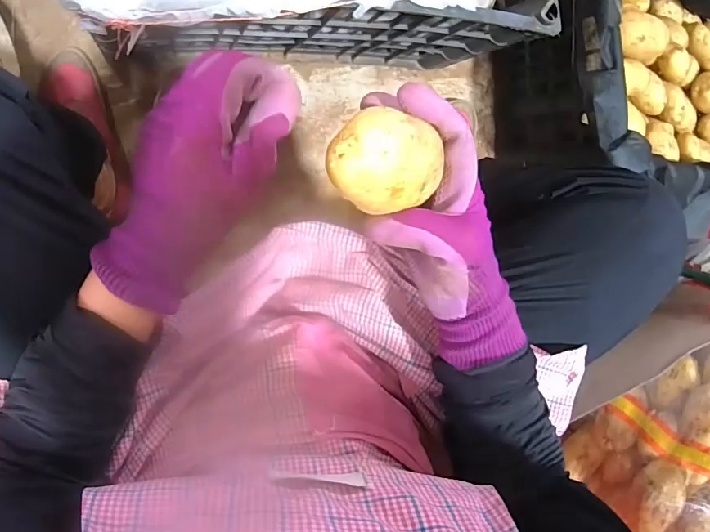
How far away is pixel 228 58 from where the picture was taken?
23.8cm

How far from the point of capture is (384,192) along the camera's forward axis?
271mm

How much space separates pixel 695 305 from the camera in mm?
504

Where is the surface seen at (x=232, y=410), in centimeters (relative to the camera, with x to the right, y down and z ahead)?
(-8.3, 10.4, 34.1)

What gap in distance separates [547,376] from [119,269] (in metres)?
0.341

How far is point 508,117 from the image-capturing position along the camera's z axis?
772mm

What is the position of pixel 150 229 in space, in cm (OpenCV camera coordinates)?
(-10.4, -1.7, 24.4)

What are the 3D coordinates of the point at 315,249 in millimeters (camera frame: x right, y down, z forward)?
(-34, -15, 440)

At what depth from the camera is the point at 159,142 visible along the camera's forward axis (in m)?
0.236

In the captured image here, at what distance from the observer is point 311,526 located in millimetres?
223

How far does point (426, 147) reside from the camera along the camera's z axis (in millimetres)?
274

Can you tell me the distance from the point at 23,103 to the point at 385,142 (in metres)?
0.226

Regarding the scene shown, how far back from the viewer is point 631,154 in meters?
0.523

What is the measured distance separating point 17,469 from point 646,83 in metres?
0.833

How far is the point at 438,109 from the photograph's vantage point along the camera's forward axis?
281mm
